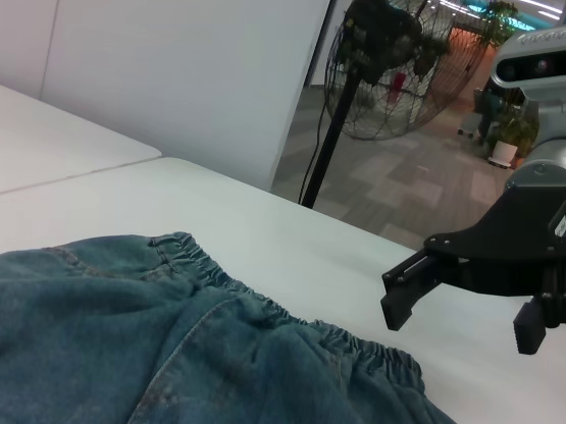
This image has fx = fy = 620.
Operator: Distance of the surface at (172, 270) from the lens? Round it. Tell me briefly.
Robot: 48cm or so.
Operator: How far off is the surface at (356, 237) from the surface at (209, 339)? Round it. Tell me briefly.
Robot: About 38cm, straight-line.
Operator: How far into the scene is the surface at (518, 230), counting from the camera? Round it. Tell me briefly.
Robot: Approximately 37cm.
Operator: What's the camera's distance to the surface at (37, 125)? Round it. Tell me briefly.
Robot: Estimated at 79cm.
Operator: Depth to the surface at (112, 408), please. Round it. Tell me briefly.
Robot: Looks like 34cm.
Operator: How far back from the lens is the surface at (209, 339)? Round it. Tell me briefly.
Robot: 40cm.
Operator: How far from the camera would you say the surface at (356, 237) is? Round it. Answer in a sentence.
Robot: I'd estimate 75cm.
